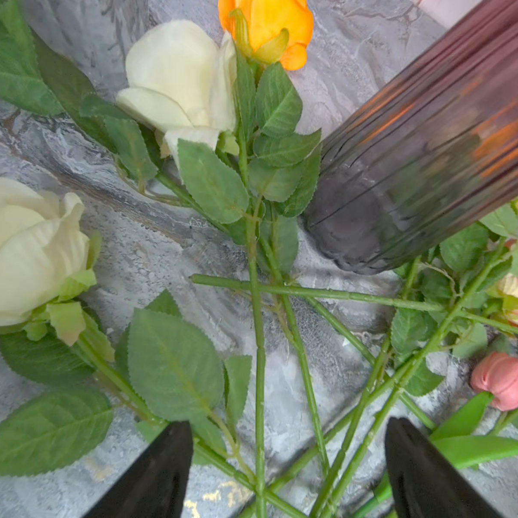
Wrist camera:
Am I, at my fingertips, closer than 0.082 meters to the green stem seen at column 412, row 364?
No

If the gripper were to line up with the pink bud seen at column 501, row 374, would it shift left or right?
right

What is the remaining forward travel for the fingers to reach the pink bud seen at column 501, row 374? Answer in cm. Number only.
10.5

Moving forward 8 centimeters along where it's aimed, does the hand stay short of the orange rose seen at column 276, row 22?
Yes

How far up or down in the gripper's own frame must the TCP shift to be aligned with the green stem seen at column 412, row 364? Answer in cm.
down: 5.9

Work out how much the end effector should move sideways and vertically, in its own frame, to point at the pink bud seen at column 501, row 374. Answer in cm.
right: 16.8 and down: 8.8

